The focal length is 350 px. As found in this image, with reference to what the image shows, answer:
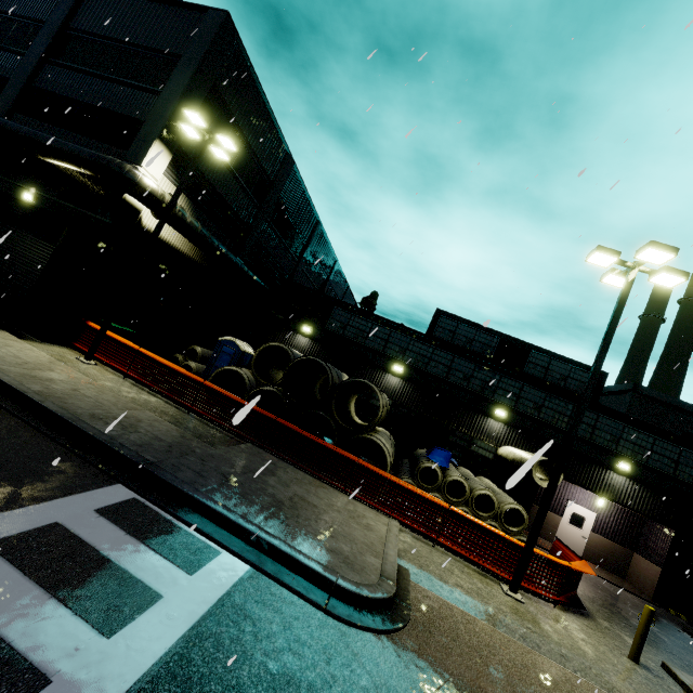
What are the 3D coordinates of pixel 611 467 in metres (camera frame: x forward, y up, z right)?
(17.41, -6.06, 13.30)

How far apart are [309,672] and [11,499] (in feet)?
15.0

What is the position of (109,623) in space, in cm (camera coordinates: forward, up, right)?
(367, -293, -251)

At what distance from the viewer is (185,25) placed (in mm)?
14844

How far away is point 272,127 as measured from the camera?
1989 cm

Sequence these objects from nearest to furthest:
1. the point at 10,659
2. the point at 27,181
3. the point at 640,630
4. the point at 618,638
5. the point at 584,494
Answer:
the point at 10,659, the point at 640,630, the point at 618,638, the point at 27,181, the point at 584,494

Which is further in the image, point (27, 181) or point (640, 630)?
point (27, 181)

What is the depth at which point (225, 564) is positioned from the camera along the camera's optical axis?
17.8ft

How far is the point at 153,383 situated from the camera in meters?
12.6

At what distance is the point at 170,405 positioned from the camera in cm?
1216

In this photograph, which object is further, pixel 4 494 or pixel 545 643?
pixel 545 643

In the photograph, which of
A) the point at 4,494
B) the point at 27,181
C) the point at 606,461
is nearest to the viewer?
the point at 4,494

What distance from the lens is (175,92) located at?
14.0m

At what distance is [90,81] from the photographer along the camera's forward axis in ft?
49.7

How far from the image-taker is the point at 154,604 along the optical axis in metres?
4.13

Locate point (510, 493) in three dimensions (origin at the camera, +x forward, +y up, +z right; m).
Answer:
(17.92, -7.59, 8.48)

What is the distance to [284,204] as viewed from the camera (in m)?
24.1

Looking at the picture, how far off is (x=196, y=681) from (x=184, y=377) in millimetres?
10138

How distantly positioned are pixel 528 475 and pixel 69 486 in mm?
14537

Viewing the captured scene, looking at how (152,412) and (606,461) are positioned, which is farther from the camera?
(606,461)

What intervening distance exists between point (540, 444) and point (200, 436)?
16.6 metres

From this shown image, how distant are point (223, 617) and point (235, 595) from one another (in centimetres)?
48

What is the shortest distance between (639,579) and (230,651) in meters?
22.2
